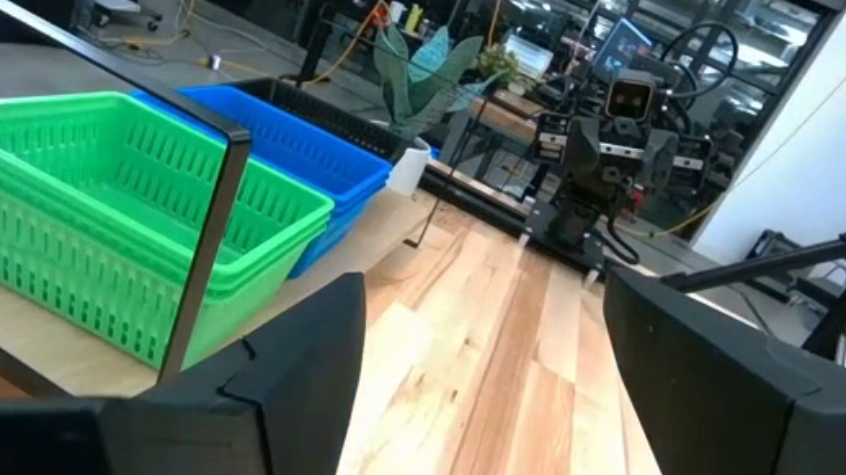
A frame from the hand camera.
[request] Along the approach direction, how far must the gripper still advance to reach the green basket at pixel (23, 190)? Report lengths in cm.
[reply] 10.6
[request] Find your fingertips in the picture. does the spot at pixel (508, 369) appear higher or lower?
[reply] lower
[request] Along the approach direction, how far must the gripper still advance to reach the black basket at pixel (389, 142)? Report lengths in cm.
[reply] 43.5
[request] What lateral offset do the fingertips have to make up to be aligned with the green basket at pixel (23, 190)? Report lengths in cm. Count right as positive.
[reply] -17.9
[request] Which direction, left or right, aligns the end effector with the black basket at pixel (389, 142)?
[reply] left
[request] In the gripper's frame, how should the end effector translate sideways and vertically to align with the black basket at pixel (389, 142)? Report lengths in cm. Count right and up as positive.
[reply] -6.0, -7.2
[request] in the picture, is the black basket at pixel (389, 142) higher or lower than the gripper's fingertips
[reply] higher
